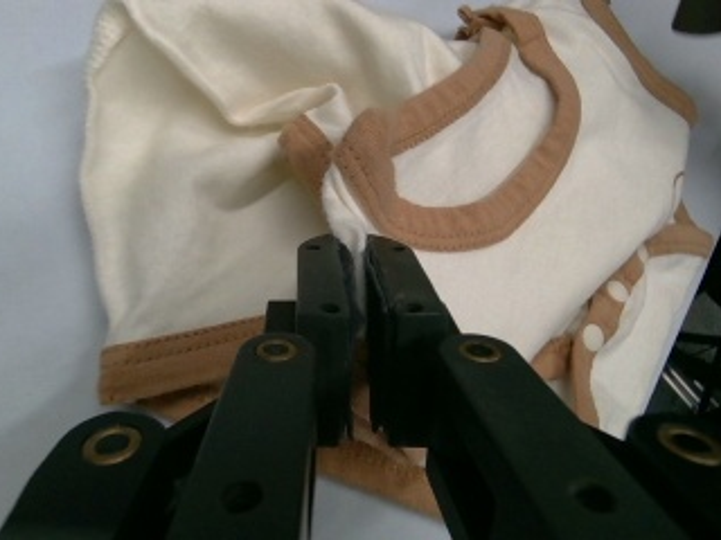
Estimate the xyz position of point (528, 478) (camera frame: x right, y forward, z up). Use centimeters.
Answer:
(1.7, 5.3, -2.2)

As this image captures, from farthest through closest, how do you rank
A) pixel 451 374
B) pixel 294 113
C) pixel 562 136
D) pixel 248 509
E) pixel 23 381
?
pixel 562 136 → pixel 294 113 → pixel 23 381 → pixel 451 374 → pixel 248 509

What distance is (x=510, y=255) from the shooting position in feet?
0.43

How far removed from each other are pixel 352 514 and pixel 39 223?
0.340 feet

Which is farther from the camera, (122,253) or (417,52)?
(417,52)

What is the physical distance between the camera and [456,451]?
0.235 feet

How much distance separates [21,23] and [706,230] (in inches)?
11.50

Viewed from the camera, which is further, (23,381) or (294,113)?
(294,113)

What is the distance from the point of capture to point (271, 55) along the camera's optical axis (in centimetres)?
12.2

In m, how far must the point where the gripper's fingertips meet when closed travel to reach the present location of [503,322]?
0.04

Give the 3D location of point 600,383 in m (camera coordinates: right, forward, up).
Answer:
(0.079, 0.169, -0.038)

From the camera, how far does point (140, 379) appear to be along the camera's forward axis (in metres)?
0.09

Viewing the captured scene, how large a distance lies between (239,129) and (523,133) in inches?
3.35

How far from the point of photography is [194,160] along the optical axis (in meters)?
0.11

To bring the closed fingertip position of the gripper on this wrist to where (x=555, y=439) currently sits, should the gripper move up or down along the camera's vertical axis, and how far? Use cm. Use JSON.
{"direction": "down", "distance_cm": 1.8}

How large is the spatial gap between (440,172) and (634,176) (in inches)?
3.61

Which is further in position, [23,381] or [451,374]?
[23,381]

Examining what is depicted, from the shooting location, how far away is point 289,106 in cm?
12.4

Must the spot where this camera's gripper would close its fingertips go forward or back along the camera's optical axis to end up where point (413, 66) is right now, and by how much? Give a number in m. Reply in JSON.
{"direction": "forward", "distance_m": 0.020}

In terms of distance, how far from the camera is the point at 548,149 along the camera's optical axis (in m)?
0.15

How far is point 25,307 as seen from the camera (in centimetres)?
10.3

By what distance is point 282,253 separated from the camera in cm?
11.3

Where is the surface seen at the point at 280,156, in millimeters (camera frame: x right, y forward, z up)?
(-20, 118, 28)

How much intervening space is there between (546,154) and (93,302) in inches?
5.19

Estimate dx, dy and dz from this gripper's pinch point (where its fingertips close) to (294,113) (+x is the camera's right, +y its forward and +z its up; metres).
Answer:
(-0.017, 0.012, 0.042)

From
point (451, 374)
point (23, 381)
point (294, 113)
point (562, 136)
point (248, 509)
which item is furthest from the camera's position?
point (562, 136)
